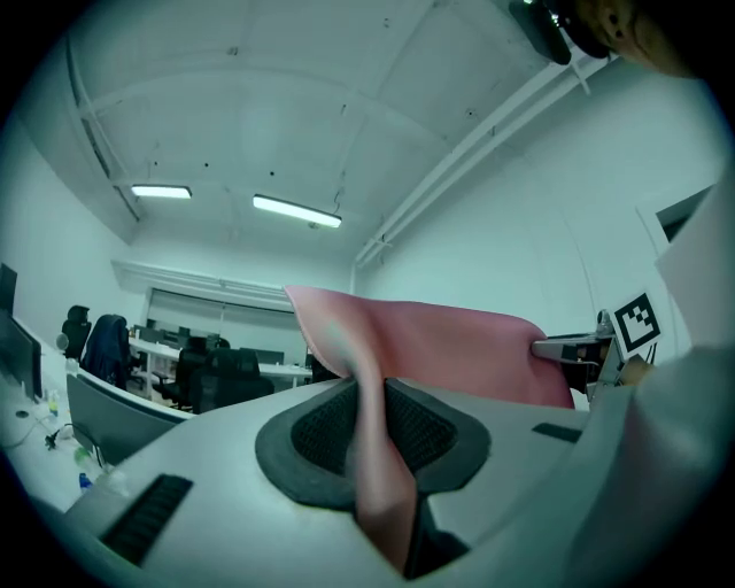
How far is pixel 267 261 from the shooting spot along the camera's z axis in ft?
9.537

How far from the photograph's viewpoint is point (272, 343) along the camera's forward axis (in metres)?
2.949

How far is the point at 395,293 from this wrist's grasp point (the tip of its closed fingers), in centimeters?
262.7

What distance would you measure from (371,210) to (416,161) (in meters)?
1.090

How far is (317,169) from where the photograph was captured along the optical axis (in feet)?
6.573

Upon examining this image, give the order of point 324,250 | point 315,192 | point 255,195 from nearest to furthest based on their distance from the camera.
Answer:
point 255,195
point 315,192
point 324,250

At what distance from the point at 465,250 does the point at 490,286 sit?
0.478 m

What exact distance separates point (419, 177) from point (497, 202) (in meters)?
1.244

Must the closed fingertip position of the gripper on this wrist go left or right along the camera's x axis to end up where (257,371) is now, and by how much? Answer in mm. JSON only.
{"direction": "left", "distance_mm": 684}

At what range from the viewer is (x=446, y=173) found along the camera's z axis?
1.578m

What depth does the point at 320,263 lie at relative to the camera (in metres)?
3.383

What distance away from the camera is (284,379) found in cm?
263.6

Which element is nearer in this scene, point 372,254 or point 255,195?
point 255,195

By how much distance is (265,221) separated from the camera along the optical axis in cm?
272.0

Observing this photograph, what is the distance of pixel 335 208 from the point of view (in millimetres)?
2567

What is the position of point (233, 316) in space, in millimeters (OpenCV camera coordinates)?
(-2570, 440, 2740)

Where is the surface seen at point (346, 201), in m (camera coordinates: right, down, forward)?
(-0.397, -1.467, 2.574)

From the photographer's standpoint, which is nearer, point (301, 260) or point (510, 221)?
point (510, 221)

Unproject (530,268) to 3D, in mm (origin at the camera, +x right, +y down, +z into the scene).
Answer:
(1173, -184, 1011)

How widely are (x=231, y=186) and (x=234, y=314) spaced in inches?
86.78

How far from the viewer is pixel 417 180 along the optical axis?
85.51 inches

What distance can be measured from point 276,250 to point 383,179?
2.291 meters

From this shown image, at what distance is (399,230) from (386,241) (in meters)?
0.359

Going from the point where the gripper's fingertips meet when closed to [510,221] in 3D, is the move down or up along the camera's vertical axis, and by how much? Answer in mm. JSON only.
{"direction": "up", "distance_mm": 661}

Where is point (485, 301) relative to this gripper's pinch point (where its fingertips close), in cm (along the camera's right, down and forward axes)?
(97.8, 2.0, 123.4)

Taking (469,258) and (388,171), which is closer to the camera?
(469,258)

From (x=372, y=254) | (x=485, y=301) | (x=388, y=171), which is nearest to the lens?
(x=485, y=301)
